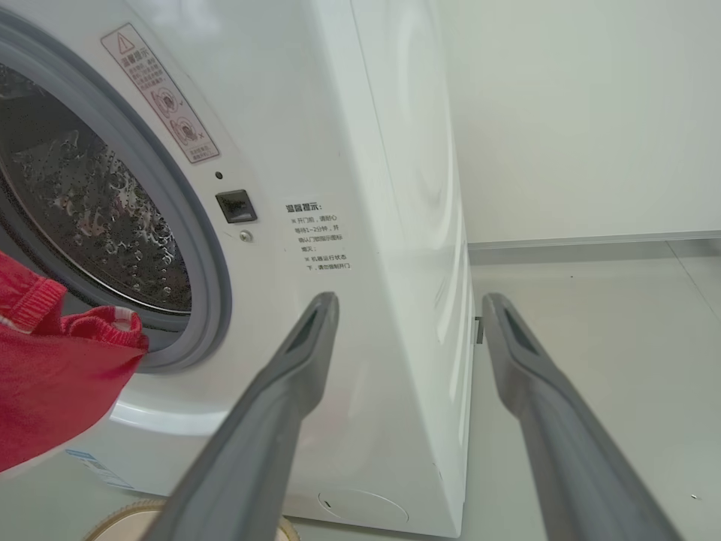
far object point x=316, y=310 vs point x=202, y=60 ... point x=202, y=60
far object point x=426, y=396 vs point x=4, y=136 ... point x=4, y=136
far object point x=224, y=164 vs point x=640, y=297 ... point x=640, y=297
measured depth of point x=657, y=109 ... 636mm
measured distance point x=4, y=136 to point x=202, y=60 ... 374mm
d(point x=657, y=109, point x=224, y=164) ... 774mm
